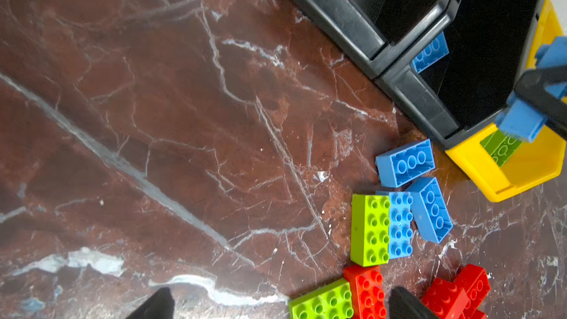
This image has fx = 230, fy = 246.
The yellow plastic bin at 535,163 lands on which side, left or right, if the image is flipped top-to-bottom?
Right
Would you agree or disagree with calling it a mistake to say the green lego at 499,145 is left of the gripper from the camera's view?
Agree
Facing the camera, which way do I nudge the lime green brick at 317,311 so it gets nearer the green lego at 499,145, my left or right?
Left
